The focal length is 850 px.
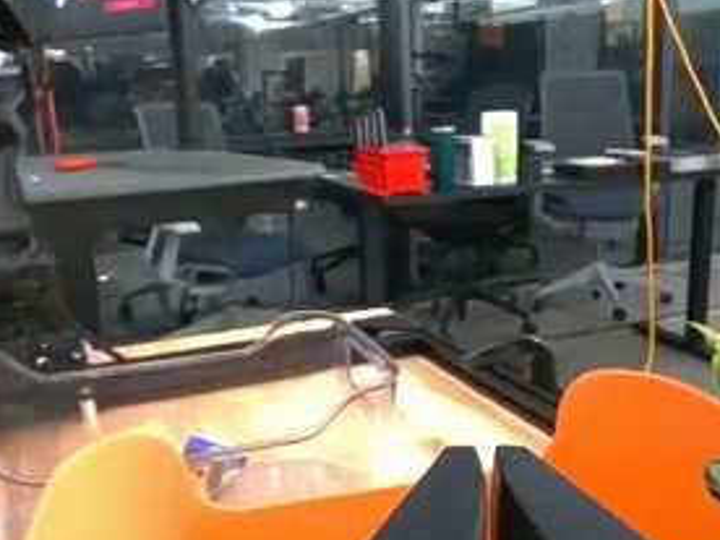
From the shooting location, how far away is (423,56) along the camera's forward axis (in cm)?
413.6

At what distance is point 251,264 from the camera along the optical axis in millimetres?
3487

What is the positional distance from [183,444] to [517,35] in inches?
155.01

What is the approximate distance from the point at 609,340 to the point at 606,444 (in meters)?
3.419

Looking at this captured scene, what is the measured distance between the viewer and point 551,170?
9.371 ft

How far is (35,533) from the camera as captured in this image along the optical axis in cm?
30.8

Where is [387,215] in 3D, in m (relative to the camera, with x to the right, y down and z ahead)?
(0.095, -0.175, 2.789)

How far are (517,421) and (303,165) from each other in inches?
30.22

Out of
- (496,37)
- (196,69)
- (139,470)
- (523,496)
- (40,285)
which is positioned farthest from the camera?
(496,37)

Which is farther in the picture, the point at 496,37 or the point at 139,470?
the point at 496,37

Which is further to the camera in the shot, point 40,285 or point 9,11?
point 40,285

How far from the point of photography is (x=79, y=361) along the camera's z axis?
29.72 inches

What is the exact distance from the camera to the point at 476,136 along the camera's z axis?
2733mm

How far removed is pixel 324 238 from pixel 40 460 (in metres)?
3.115

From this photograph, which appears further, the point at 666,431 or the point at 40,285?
the point at 40,285

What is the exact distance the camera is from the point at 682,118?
4.339 metres

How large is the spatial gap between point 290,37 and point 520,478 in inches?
154.63

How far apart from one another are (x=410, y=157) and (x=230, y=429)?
2.018m

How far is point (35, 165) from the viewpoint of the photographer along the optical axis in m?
1.461

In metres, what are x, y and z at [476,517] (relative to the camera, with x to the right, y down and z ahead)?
(0.011, 0.024, 0.080)

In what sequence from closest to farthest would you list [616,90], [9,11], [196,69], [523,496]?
[523,496], [9,11], [196,69], [616,90]

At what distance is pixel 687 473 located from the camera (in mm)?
363

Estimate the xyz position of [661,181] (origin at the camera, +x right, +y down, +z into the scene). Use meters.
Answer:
(1.058, -0.308, 2.921)
